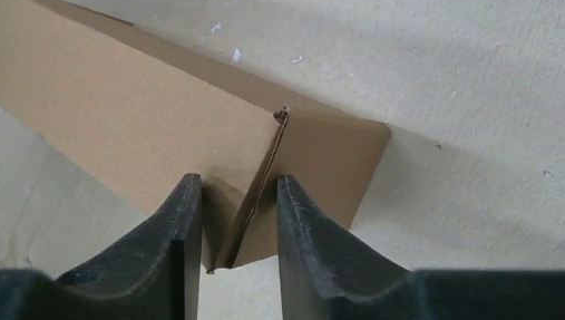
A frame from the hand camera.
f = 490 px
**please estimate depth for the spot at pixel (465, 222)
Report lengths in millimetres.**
200 millimetres.

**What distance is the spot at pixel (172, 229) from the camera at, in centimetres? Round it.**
Depth: 10 centimetres.

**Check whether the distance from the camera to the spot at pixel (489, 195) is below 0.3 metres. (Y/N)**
Y.

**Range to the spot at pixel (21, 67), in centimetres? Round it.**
That's 20 centimetres.

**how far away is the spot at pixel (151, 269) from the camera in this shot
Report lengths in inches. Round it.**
Somewhere near 3 inches.

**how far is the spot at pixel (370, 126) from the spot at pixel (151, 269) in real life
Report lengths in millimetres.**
Roughly 135 millimetres.

